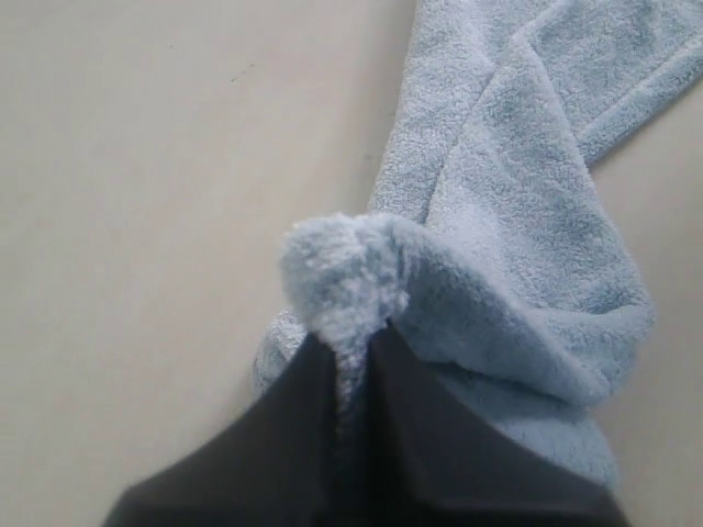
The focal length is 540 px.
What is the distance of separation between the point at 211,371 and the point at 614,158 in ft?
0.942

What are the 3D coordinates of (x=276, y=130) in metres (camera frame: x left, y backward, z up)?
(0.051, -0.380, 0.077)

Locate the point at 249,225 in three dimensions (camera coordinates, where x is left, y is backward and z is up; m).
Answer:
(0.064, -0.349, 0.009)

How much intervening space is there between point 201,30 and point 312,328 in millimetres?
377

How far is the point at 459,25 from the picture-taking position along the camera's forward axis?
0.371 meters

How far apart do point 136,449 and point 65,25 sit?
0.329 metres

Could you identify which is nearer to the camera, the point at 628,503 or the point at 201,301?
the point at 628,503

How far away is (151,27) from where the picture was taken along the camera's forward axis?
426mm

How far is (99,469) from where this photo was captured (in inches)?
11.50

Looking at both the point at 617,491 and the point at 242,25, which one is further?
the point at 242,25

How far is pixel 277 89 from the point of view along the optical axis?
0.395 metres

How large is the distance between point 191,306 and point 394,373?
26.0 cm

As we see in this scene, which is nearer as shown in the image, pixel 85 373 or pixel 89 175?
pixel 85 373

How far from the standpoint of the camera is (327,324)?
0.111 metres

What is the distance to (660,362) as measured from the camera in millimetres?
302

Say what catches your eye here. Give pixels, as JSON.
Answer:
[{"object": "towel", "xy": [515, 240]}]

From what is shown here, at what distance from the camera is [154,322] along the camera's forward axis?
324mm

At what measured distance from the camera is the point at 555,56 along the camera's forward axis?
378 millimetres
